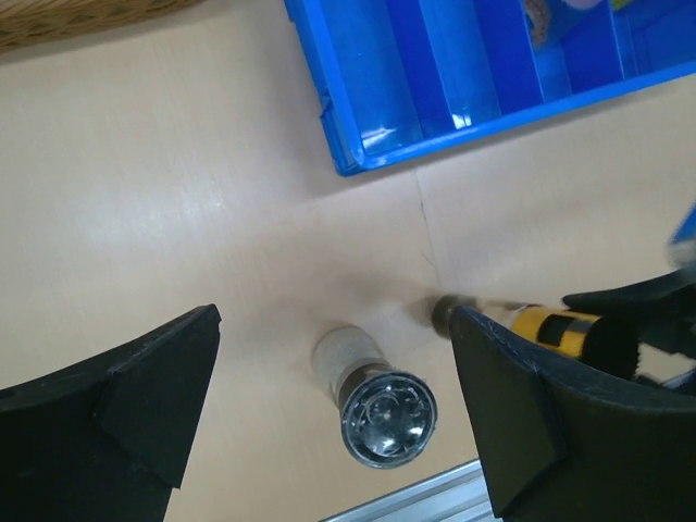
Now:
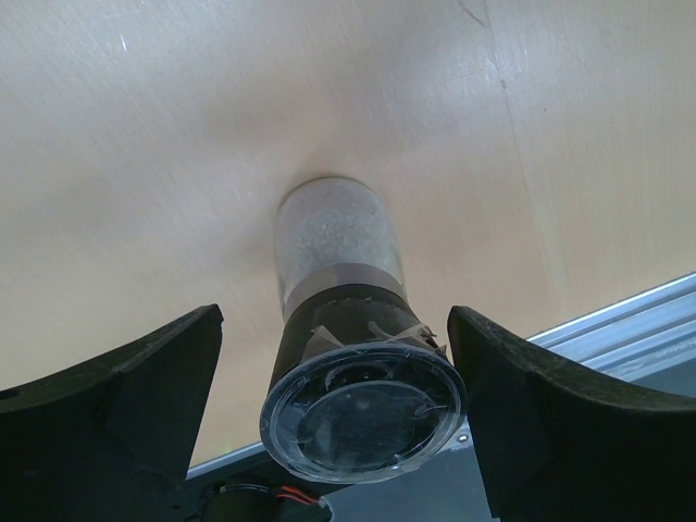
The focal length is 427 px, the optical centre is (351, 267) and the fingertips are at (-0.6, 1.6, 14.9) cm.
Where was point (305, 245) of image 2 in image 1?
[340, 356]
